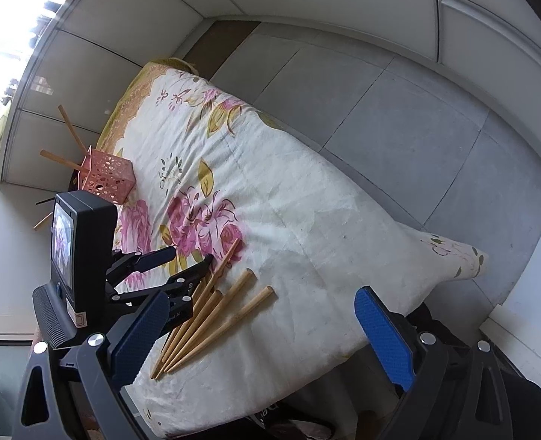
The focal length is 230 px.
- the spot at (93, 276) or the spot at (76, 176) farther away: the spot at (76, 176)
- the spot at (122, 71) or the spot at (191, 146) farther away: the spot at (122, 71)
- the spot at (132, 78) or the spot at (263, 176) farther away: the spot at (132, 78)
